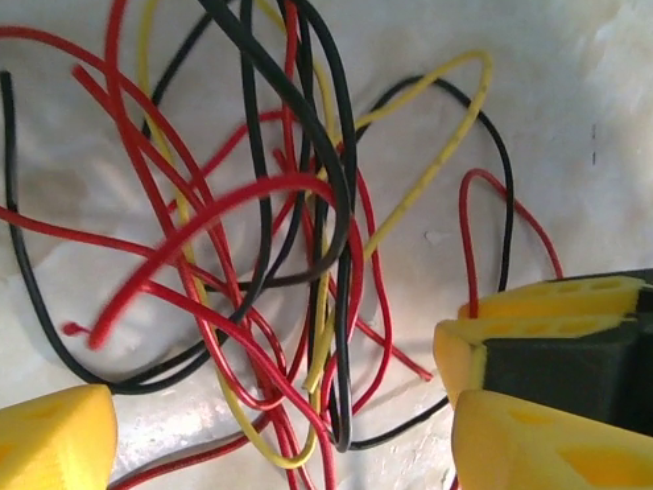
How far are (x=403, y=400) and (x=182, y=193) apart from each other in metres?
0.13

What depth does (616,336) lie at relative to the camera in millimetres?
140

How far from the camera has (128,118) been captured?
16.1 centimetres

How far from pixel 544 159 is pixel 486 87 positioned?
52 millimetres

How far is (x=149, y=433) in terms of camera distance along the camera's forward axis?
0.18 m

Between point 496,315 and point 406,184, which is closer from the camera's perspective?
point 496,315

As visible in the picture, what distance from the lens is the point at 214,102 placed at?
17.7 cm

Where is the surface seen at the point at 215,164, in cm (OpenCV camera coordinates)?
(-3.9, -2.8, 17.9)

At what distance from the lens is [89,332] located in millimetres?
163

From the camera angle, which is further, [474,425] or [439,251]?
[439,251]

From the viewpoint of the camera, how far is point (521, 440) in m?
0.07

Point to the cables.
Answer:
(264, 247)

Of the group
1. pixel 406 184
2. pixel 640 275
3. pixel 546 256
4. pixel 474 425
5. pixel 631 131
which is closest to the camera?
pixel 474 425

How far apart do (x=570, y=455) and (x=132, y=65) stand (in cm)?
15.6

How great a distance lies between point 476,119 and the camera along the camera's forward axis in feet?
0.79

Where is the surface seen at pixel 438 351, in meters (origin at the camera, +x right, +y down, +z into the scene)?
(0.039, 0.037, 0.187)

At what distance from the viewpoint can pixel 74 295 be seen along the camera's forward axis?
0.524 feet

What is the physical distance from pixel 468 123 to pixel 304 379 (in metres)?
0.13
